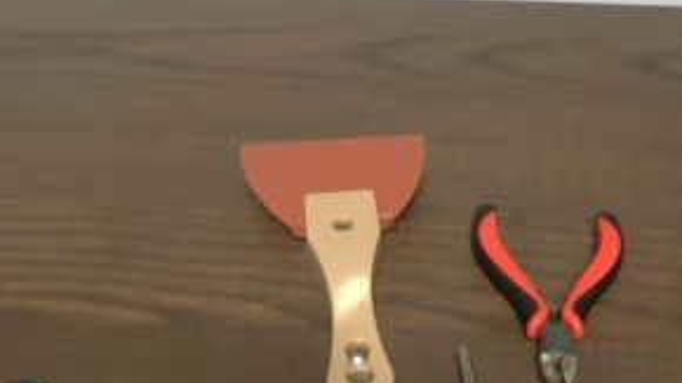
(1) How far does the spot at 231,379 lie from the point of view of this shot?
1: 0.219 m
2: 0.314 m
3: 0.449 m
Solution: 2: 0.314 m
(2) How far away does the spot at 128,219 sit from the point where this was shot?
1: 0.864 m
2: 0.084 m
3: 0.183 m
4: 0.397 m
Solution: 4: 0.397 m
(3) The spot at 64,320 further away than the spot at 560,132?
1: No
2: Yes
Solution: 1: No
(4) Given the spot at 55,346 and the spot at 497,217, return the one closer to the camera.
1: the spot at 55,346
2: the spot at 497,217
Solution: 1: the spot at 55,346
